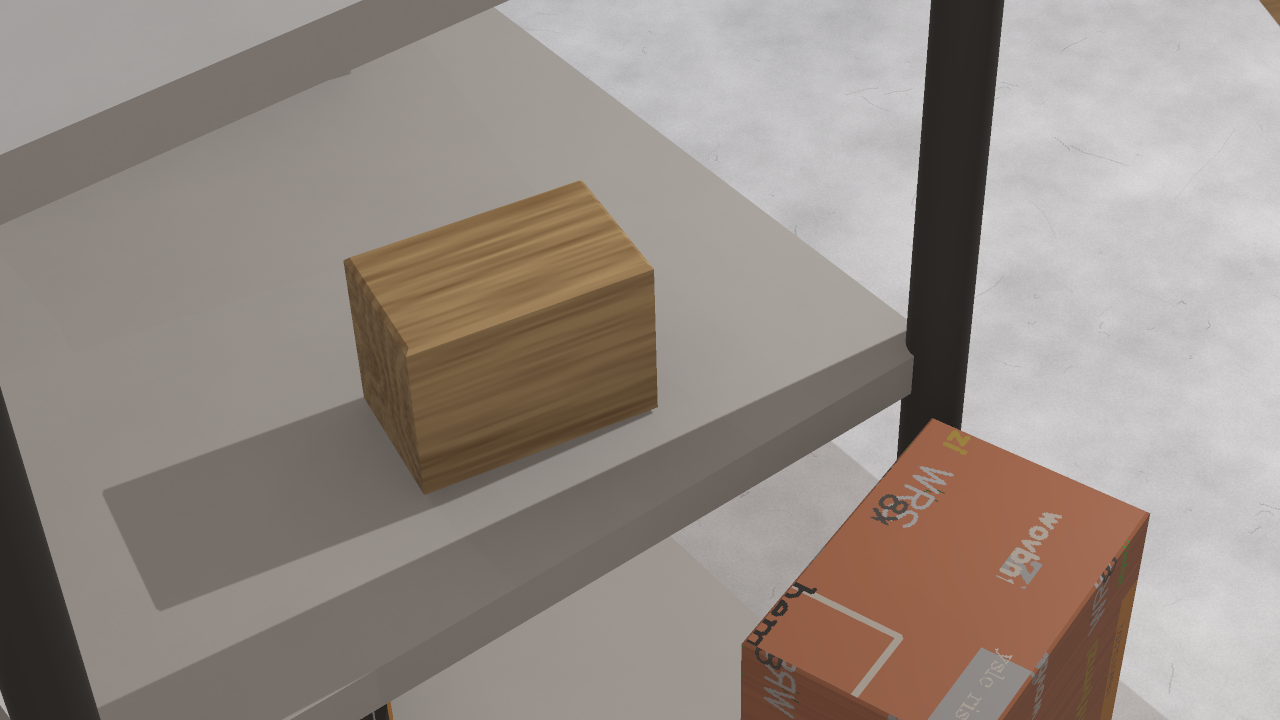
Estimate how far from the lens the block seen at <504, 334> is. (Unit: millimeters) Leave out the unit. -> 546
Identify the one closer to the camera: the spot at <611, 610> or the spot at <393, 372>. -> spot at <393, 372>
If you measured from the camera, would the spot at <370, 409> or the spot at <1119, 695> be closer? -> spot at <370, 409>
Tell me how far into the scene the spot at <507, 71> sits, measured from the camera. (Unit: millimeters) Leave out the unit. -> 704
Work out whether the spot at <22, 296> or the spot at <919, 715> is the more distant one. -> spot at <22, 296>
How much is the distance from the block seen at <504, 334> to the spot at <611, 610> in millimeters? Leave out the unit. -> 248
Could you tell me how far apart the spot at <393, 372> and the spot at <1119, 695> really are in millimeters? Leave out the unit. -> 323
